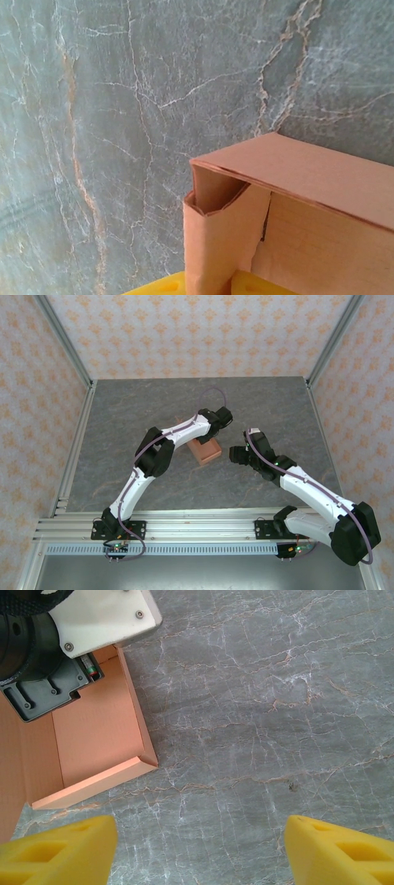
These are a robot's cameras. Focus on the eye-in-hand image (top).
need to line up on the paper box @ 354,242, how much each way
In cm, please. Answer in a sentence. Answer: Move 3.8cm to the right and 2.0cm up to align with the paper box @ 354,242.
